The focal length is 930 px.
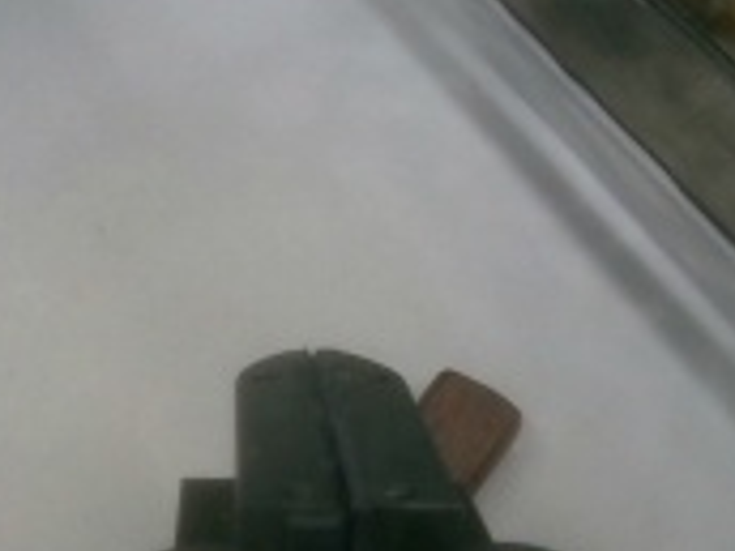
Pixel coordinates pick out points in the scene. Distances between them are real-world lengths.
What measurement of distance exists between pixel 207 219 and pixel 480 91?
6.8cm

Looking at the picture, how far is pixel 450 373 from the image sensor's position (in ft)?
0.522

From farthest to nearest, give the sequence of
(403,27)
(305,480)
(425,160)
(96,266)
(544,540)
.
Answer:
(403,27) → (425,160) → (96,266) → (544,540) → (305,480)

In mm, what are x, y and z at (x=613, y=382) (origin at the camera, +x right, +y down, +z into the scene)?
(43, 20, 174)

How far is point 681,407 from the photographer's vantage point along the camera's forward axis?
17.2 cm

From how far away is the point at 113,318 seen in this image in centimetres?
17.1

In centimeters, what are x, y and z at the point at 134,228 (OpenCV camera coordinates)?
(-4.7, -0.9, 18.3)

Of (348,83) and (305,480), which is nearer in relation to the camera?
(305,480)

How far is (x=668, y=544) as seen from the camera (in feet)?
0.517

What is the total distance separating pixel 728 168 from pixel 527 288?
41 mm

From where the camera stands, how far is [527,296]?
0.599 feet

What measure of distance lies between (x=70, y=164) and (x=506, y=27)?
4.06 inches

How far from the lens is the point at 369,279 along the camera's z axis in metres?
0.181

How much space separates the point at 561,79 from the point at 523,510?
0.101 m

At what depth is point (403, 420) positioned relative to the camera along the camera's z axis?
0.088 meters

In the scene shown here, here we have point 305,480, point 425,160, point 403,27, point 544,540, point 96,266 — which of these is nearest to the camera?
point 305,480

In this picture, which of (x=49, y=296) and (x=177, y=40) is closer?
(x=49, y=296)

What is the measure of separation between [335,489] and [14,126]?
0.148 meters

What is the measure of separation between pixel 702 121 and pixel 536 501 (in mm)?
78

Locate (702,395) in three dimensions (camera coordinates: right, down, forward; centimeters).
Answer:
(5.9, 2.2, 17.4)

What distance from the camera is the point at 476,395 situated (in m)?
0.157

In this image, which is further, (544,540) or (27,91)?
(27,91)

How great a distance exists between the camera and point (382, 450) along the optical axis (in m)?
0.082
